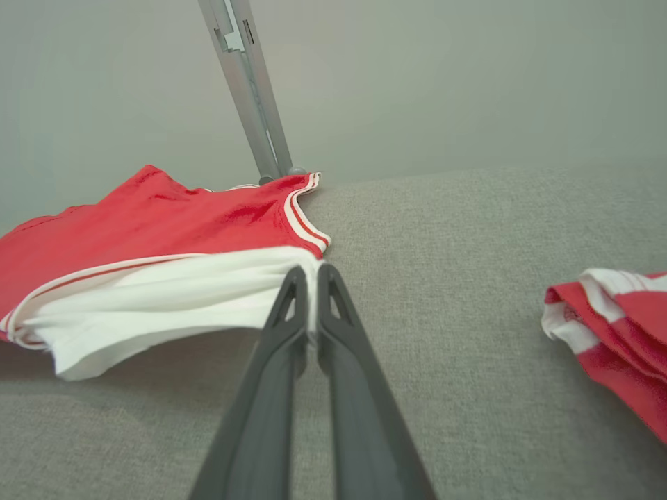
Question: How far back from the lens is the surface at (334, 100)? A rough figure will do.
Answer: about 60 cm

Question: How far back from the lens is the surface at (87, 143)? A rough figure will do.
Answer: about 69 cm

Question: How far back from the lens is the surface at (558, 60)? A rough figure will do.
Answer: about 52 cm

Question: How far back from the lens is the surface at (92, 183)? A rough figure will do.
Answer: about 76 cm

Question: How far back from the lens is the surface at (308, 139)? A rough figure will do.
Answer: about 65 cm

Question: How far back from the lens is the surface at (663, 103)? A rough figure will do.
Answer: about 54 cm

